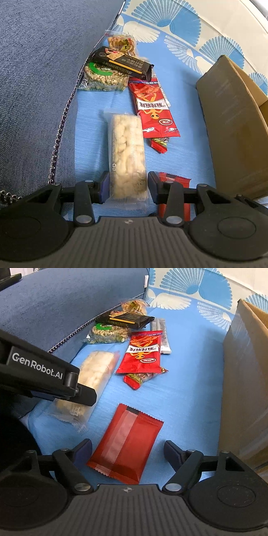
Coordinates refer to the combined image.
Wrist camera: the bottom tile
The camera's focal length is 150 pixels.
please estimate depth for the plain red packet at (127, 443)
A: 491 millimetres B: 153 millimetres C: 274 millimetres

B

how about the spot at pixel (151, 420), is it farther than 70 millimetres from the camera
A: Yes B: No

A

Depth check: which is nearer the camera, the spot at pixel (94, 429) or the spot at pixel (48, 358)?
A: the spot at pixel (94, 429) B: the spot at pixel (48, 358)

B

Of the two, the spot at pixel (186, 368) and the spot at pixel (134, 423), which is closest to the camera?
A: the spot at pixel (186, 368) B: the spot at pixel (134, 423)

B

